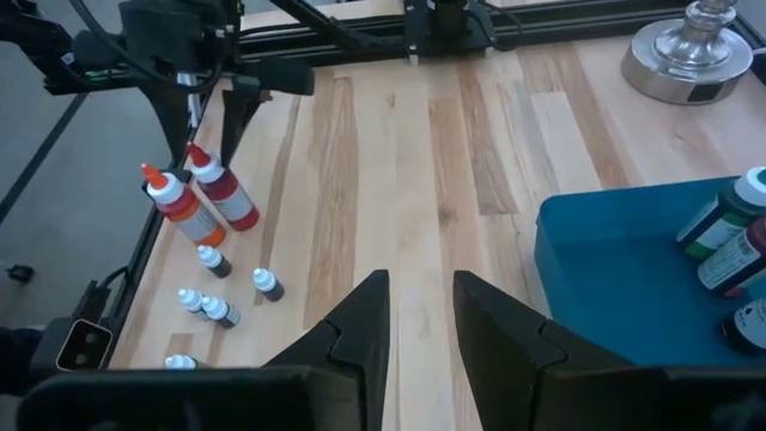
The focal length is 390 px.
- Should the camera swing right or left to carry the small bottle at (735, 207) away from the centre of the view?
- left
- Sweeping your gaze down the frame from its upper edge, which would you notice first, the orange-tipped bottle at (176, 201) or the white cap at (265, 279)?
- the orange-tipped bottle
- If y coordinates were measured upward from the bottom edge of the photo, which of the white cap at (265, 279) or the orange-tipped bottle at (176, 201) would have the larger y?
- the orange-tipped bottle
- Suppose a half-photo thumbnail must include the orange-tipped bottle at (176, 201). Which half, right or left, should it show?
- left
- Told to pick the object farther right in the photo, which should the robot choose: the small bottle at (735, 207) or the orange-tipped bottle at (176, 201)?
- the small bottle
